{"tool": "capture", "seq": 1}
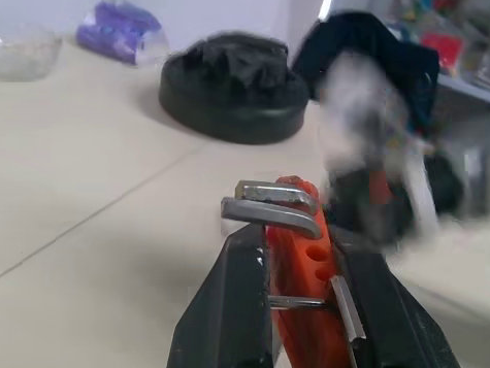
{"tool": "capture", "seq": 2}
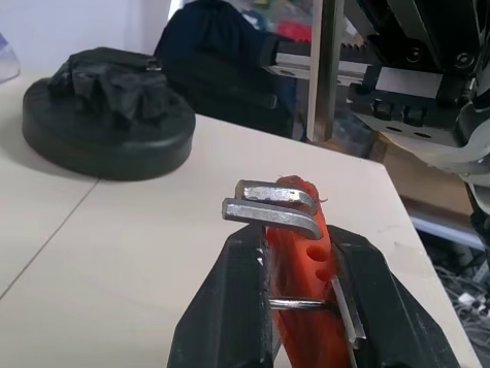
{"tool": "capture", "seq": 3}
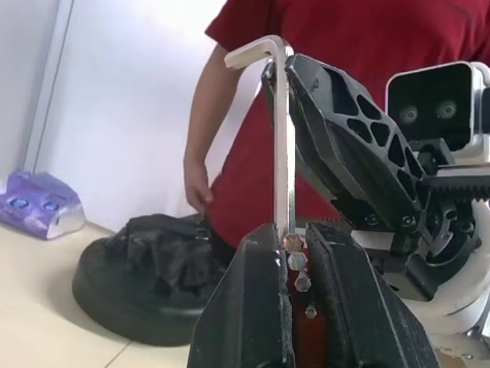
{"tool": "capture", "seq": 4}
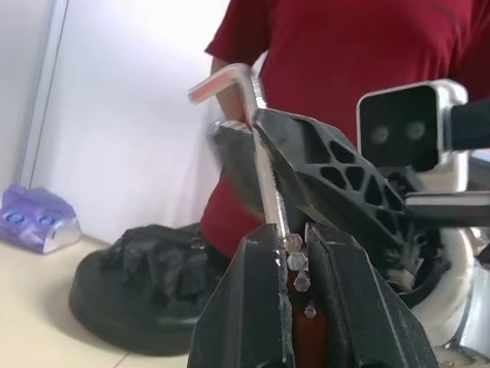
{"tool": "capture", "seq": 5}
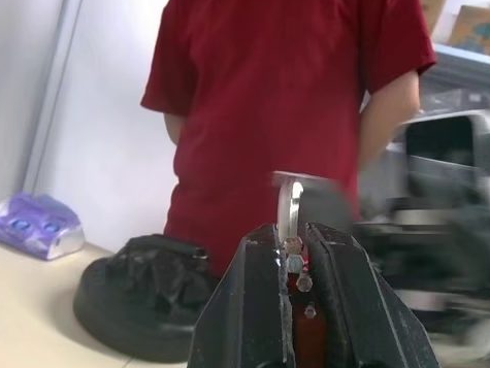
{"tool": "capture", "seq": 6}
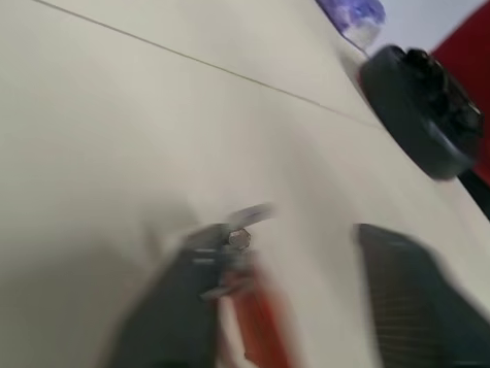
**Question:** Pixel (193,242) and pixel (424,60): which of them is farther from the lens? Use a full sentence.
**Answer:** Of the pair pixel (193,242) and pixel (424,60), the one farther out is pixel (424,60).

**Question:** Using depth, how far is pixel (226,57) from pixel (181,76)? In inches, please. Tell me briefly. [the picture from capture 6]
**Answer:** The distance from pixel (226,57) to pixel (181,76) is 2.6 inches.

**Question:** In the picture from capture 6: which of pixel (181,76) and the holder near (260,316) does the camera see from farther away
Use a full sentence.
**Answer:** Of pixel (181,76) and the holder near (260,316), the more remote from the camera is pixel (181,76).

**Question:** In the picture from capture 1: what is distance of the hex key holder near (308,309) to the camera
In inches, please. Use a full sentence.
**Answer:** Along the camera's viewing axis, the hex key holder near (308,309) is 2.8 inches out.

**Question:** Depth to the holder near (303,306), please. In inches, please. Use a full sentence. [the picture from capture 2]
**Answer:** The image puts the holder near (303,306) at a depth of 2.8 inches.

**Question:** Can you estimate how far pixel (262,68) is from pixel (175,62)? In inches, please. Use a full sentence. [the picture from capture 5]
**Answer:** In the real scene, pixel (175,62) and pixel (262,68) are separated by 8.4 inches, point to point.

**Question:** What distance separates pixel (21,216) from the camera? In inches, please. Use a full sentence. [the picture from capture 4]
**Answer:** From where the picture was taken, pixel (21,216) is about 24.3 inches away.

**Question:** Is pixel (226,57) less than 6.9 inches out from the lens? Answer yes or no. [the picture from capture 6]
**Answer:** no

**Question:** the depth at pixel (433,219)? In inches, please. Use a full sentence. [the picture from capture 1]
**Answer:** From where the picture was taken, pixel (433,219) is about 9.0 inches away.

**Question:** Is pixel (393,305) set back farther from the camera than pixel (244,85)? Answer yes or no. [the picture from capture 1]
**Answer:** no

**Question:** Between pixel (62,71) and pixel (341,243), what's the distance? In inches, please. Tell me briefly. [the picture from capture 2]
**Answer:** The straight-line distance between pixel (62,71) and pixel (341,243) is 18.2 inches.

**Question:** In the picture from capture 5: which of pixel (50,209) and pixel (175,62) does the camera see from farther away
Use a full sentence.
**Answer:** When pixel (50,209) and pixel (175,62) are compared by camera distance, the farther is pixel (175,62).

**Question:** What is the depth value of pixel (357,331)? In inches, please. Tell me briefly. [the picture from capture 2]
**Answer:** The range from the camera to pixel (357,331) is 2.4 inches.

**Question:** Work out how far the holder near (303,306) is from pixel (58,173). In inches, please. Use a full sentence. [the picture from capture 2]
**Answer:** A straight line from the holder near (303,306) to pixel (58,173) would be 16.4 inches long.

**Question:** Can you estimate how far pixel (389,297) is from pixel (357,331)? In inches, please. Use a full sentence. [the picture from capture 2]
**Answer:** Measured in 3D, the distance from pixel (357,331) to pixel (389,297) is 0.4 inches.

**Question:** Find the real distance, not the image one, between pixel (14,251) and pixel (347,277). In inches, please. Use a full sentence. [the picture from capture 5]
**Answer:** Measured in 3D, the distance from pixel (14,251) to pixel (347,277) is 25.6 inches.

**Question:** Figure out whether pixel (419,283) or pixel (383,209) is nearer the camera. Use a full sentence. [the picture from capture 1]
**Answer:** Between pixel (419,283) and pixel (383,209), the nearer to the camera turns out to be pixel (383,209).

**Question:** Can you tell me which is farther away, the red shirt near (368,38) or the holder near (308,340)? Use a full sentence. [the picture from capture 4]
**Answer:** Of the red shirt near (368,38) and the holder near (308,340), the more remote from the camera is the red shirt.

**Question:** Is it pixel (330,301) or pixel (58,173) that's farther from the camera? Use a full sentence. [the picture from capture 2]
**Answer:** Between pixel (330,301) and pixel (58,173), the greater distance from the camera belongs to pixel (58,173).

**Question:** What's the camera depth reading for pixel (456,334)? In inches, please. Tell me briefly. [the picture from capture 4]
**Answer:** Measured from the camera, pixel (456,334) is 6.7 inches away.

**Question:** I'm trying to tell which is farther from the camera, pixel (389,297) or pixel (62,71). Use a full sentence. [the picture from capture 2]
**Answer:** Of pixel (389,297) and pixel (62,71), the more distant from the viewpoint is pixel (62,71).

